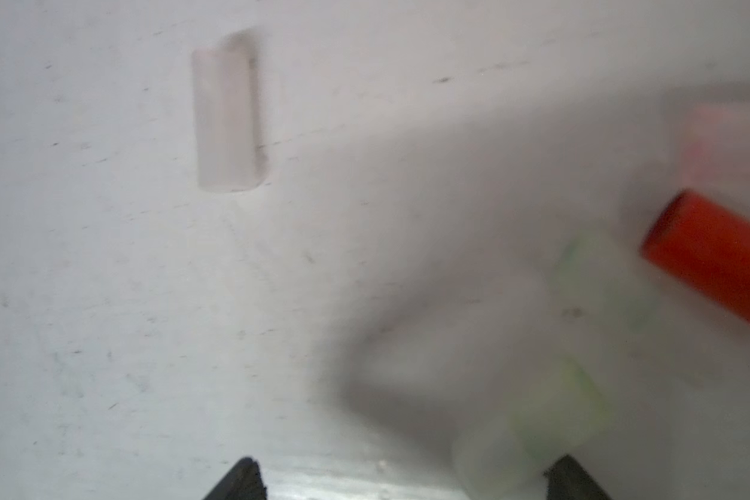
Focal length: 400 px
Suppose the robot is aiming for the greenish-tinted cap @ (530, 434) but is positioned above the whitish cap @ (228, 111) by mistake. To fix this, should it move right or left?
right
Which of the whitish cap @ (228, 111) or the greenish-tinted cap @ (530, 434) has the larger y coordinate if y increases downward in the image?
the greenish-tinted cap
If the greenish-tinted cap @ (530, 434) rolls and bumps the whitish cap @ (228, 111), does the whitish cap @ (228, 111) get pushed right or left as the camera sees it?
left
